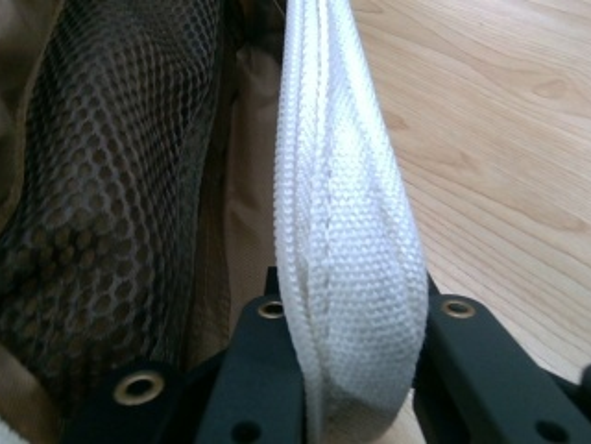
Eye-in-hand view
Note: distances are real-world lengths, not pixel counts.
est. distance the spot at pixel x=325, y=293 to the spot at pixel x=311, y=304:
3 millimetres.
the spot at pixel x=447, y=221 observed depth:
156 millimetres.
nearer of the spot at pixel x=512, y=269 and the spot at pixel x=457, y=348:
The spot at pixel x=457, y=348.
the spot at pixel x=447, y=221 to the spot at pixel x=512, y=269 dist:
29 millimetres.
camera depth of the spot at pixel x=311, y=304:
65 millimetres.
